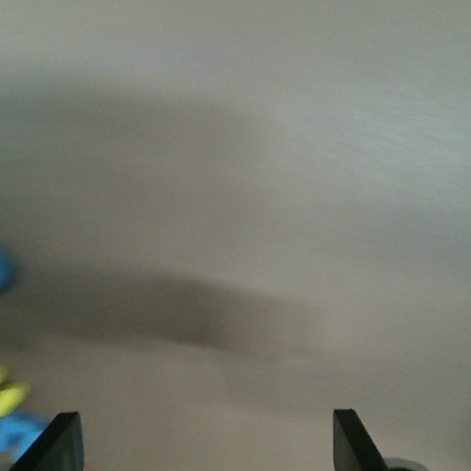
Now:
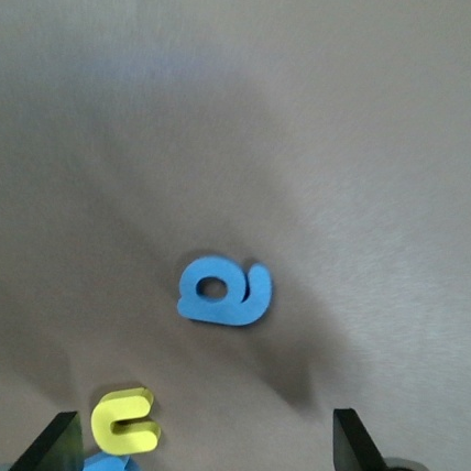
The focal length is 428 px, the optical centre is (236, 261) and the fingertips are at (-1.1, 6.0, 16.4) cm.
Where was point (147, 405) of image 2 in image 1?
[1, 374]
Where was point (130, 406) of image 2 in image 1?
out of view
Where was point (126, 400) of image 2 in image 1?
out of view
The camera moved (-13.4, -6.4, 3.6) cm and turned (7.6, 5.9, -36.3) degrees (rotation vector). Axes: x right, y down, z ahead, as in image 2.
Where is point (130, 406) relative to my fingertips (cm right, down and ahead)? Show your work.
Match in image 1: out of view, so can't triangulate
Estimated depth ≈ 16.2 cm
Right of the camera = (x - centre x) · depth / focal length = (130 - 236) · 16.2 / 428 = -4.0 cm
Down from the camera = (y - centre y) · depth / focal length = (406 - 261) · 16.2 / 428 = 5.5 cm
From the fingertips = (right, down, depth) - fingertips = (-4.0, 5.5, 16.2) - (-1.1, 6.0, 16.4) = (-2.9, -0.5, -0.2) cm
If I closed now, would that point be between the fingertips? maybe
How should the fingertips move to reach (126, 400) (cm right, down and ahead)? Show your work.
Match in image 1: out of view, so can't triangulate
Estimated depth ≈ 16.2 cm
Right of the camera = (x - centre x) · depth / focal length = (126 - 236) · 16.2 / 428 = -4.2 cm
Down from the camera = (y - centre y) · depth / focal length = (400 - 261) · 16.2 / 428 = 5.3 cm
From the fingertips = (right, down, depth) - fingertips = (-4.2, 5.3, 16.2) - (-1.1, 6.0, 16.4) = (-3.1, -0.7, -0.2) cm
If I closed now, would that point be between the fingertips? maybe
